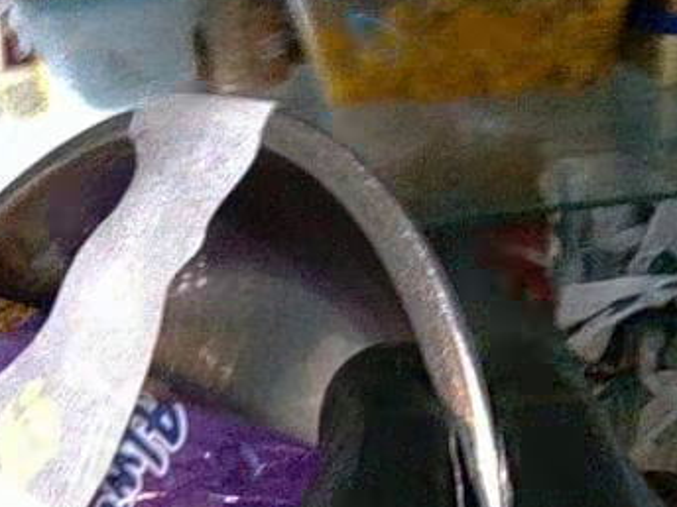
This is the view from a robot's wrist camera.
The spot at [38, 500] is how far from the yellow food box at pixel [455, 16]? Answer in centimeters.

29.5 cm.

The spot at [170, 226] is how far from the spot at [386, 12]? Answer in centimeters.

25.7 cm.

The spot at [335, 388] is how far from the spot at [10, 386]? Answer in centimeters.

6.5 cm.

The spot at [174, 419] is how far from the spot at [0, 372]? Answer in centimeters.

4.0 cm.

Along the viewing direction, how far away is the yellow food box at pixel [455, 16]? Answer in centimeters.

35.8 cm.

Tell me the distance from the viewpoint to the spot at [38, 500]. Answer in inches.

4.6 in.

